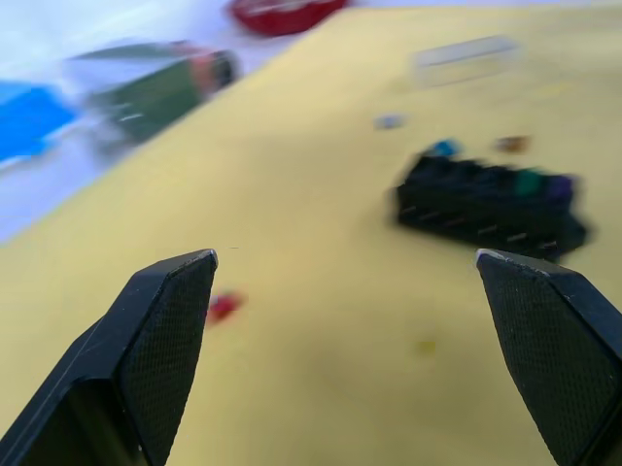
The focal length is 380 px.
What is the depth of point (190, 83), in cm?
47.8
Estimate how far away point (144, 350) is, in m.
0.062
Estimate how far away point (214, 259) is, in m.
0.102
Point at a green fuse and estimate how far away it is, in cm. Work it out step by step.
Position in the image: (528, 184)
Edges: (515, 183), (541, 183)
Span in the image = 541 − 515 = 26 px
True span ≈ 1.3 cm
Depth = focal length × true span ÷ span in the image = 380 × 1.3 ÷ 26 = 19.0 cm
